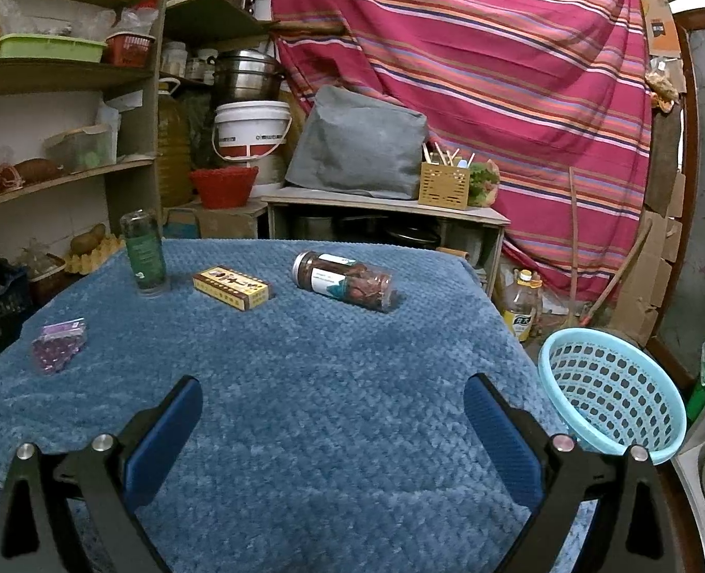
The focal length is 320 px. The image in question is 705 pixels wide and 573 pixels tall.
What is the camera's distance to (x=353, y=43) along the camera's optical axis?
3.355 ft

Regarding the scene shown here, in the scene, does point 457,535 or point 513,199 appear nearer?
point 457,535

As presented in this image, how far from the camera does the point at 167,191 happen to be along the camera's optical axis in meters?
0.93

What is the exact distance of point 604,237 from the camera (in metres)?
1.21

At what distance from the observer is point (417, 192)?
97.9 cm

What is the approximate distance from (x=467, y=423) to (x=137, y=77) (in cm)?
114.2

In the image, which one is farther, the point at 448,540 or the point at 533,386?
the point at 533,386

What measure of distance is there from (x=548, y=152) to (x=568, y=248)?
0.46m

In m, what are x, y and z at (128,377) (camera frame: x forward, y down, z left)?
(0.256, 0.094, 0.226)

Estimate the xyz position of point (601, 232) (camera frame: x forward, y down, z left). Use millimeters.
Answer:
(1205, -260, -1236)

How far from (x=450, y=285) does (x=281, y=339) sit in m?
0.28

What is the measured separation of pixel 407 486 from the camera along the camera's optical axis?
0.624 feet

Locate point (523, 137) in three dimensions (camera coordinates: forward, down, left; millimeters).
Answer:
(1103, -619, -731)

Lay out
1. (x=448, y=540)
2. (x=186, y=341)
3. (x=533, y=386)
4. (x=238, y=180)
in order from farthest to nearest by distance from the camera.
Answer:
(x=238, y=180), (x=186, y=341), (x=533, y=386), (x=448, y=540)

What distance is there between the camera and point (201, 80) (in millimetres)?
1039

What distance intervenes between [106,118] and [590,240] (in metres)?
2.04

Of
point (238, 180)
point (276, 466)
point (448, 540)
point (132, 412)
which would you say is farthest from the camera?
point (238, 180)

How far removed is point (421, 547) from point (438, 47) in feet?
4.71

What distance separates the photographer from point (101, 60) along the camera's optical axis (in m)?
0.49

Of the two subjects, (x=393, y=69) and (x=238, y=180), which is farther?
(x=393, y=69)

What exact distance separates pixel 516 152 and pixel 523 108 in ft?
0.66

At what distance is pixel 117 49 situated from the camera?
500 millimetres

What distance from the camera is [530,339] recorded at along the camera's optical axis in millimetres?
1248
